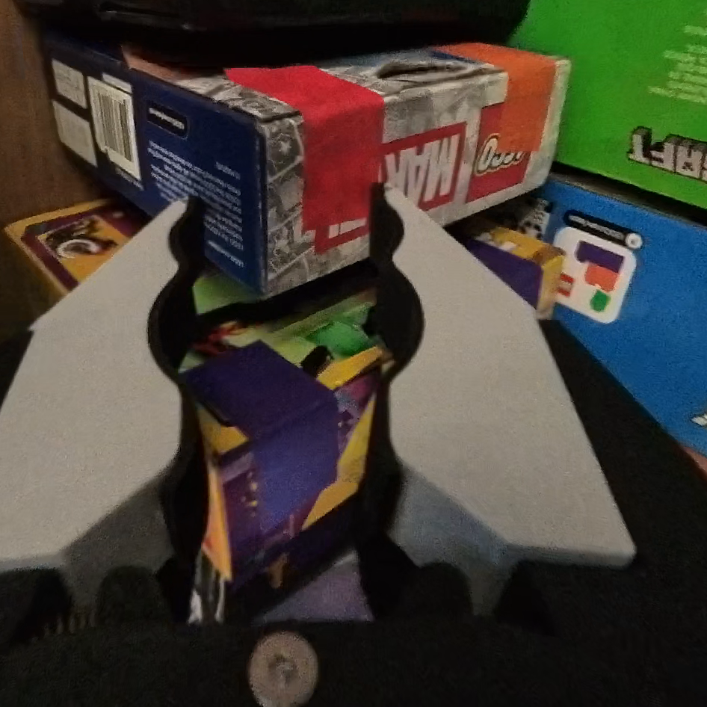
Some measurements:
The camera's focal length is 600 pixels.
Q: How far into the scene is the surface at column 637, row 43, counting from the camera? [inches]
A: 7.1 in
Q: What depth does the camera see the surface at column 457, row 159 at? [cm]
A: 16.7 cm
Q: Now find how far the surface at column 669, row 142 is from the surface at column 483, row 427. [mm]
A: 151 mm
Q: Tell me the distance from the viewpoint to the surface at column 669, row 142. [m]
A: 0.186 m
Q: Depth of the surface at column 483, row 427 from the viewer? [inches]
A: 3.2 in
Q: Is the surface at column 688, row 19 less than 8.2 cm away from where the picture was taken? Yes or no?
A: no
